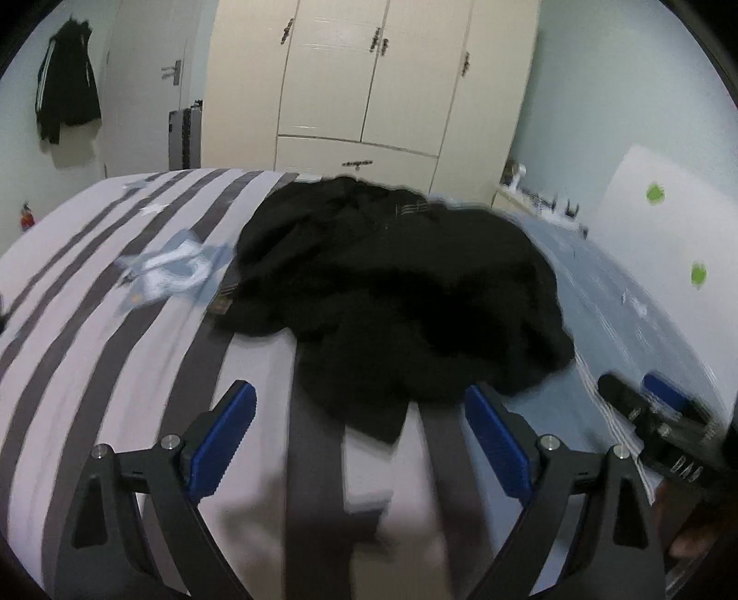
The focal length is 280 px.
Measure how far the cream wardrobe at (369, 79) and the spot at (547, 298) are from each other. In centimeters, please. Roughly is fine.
125 cm
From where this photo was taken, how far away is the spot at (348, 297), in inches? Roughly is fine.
9 in
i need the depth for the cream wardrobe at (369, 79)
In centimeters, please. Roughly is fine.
99 cm
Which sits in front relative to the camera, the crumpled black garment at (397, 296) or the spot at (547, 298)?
The crumpled black garment at (397, 296)
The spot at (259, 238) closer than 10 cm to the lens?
No
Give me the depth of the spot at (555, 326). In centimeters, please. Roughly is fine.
25 cm
